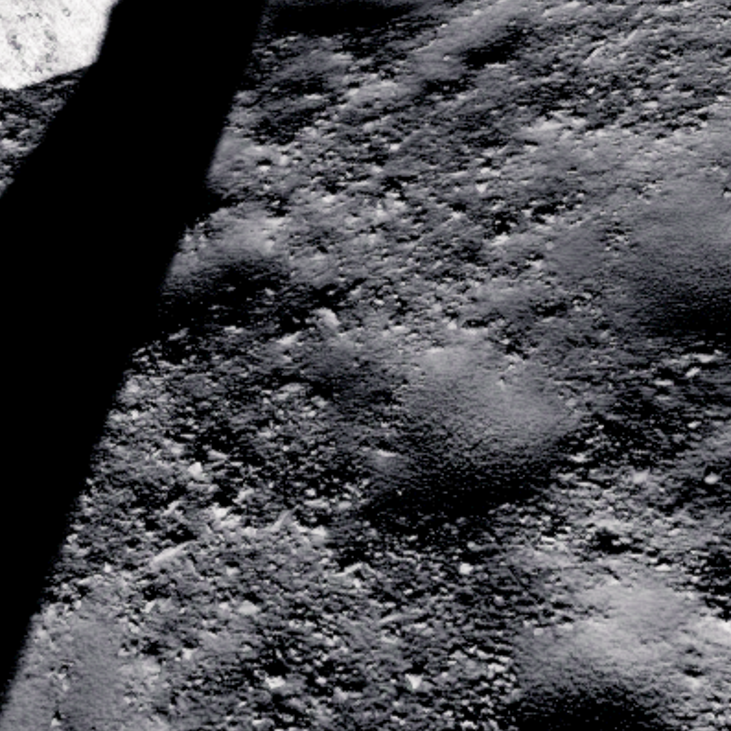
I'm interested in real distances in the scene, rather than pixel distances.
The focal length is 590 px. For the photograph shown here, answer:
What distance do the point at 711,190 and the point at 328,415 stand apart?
7.72 ft

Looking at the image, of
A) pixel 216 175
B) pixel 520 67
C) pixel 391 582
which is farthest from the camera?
pixel 216 175

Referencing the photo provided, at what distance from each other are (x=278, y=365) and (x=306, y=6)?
11.2 feet

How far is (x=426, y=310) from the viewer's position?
10.9 ft

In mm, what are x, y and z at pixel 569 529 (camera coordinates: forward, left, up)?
(2457, -909, -728)

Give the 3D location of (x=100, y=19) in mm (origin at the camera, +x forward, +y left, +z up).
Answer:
(5757, 2216, 2935)

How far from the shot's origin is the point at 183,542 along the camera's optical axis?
121 inches

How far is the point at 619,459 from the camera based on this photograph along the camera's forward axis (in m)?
2.49

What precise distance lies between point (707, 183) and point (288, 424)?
8.49 ft

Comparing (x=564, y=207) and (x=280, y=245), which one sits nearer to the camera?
(x=564, y=207)

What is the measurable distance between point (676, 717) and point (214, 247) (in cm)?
370

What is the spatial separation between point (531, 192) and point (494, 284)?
0.65 m

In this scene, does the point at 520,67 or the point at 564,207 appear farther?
the point at 520,67

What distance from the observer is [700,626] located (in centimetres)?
209

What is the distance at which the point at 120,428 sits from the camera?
11.7ft

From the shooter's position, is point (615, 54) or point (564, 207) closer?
point (564, 207)

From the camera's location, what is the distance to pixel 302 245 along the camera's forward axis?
3.90 m

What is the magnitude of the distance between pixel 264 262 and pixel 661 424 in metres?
2.60

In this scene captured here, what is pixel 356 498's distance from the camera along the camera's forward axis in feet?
9.52

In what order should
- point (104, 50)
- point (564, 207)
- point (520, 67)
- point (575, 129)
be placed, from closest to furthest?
point (564, 207), point (575, 129), point (520, 67), point (104, 50)

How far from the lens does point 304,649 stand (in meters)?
2.61

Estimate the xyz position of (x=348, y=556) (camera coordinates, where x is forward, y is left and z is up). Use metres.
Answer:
(2.76, 0.07, -0.92)

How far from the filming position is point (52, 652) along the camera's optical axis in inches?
118
